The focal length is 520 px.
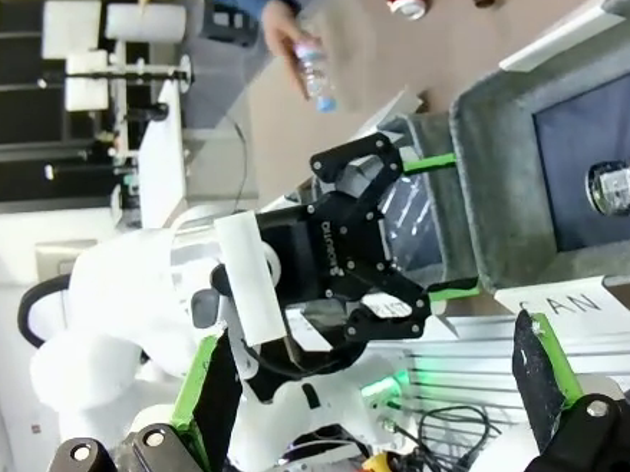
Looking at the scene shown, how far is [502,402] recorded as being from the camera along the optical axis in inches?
29.30

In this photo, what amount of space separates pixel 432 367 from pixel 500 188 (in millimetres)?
463

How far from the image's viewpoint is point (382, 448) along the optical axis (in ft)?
3.37

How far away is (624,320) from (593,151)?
0.17m

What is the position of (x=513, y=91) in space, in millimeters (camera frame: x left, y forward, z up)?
(-195, 480, 143)

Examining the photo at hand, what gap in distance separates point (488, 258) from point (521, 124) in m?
0.15

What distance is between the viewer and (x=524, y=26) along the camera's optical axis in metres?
0.51

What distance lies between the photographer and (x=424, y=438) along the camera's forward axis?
926 mm

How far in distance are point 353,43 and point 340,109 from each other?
0.389ft

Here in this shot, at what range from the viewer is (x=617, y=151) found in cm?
43.8

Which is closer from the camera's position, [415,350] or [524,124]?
[524,124]

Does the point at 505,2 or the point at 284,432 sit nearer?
the point at 505,2

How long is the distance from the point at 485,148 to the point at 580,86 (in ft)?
0.40

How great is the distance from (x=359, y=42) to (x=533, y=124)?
401 millimetres

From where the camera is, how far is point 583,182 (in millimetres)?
479

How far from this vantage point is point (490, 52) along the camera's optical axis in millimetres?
570

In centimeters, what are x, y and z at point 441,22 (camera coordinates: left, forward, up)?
(-16.5, 63.8, 28.2)

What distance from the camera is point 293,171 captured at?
109.7 centimetres

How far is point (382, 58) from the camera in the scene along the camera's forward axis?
77.5 cm

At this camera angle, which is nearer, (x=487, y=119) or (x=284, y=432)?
(x=487, y=119)

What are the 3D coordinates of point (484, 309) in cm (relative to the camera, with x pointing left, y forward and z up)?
(-21.1, 62.7, -9.3)
